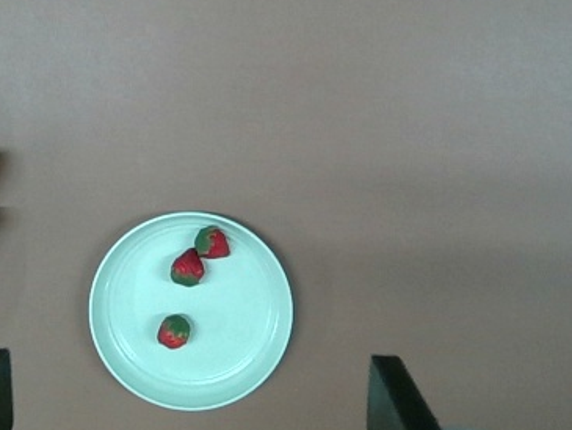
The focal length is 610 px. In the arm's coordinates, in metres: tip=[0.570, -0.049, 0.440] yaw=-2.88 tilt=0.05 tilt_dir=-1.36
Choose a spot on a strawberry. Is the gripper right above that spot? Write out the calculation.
Strawberry: pixel (187, 266)
Spot straight below the gripper: (218, 206)
Error right in the image ≈ -0.031 m
Error up in the image ≈ -0.054 m
Image right, in the arm's axes = (cos(yaw), sin(yaw)) = (cos(-2.88), sin(-2.88)) = (-0.966, -0.259)
Image up, in the arm's axes = (-sin(yaw), cos(yaw)) = (0.259, -0.966)
Move = error right × image right + error up × image up = -0.031 × (-0.966, -0.259) + (-0.054) × (0.259, -0.966) = (0.016, 0.060) m
Target = tip + move = (0.570, -0.049) + (0.016, 0.060) = (0.586, 0.011) m
Distance to move = √(0.016² + 0.060²) = 0.062 m
Lined up (within 0.02 m)? 0.062 ≥ 0.02, so no
